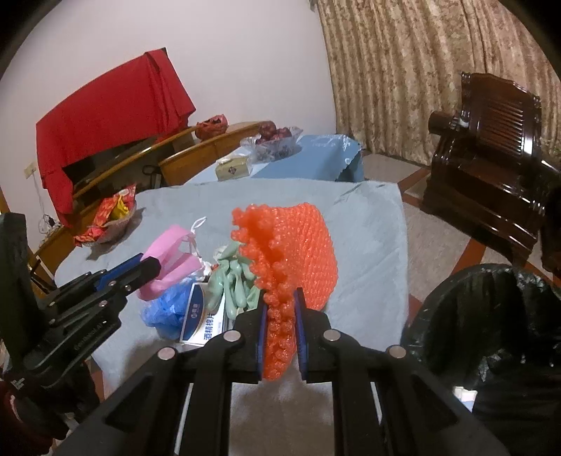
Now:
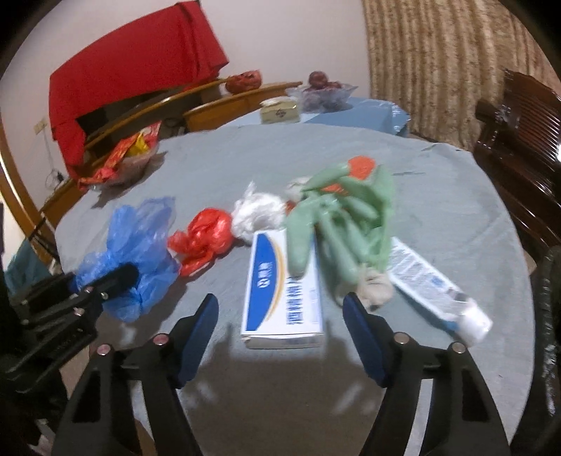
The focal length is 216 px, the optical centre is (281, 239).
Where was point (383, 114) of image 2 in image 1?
[327, 153]
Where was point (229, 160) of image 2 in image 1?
[189, 221]
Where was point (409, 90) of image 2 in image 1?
[371, 111]
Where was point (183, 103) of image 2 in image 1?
[158, 152]
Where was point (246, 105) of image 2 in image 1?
[214, 151]
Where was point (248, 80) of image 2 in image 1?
[215, 126]
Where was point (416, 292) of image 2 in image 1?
hidden
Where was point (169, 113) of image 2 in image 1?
[146, 161]
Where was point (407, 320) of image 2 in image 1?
hidden
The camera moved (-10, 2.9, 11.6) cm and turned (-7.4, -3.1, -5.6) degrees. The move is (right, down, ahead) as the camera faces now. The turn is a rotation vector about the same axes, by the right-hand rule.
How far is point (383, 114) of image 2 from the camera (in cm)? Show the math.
Same point in image 1: (327, 153)
Lens distortion: too large to triangulate
Depth ≈ 58.7 cm
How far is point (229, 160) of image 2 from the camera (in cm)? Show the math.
Same point in image 1: (189, 221)
Lens distortion: too large to triangulate
Depth ≈ 42.8 cm
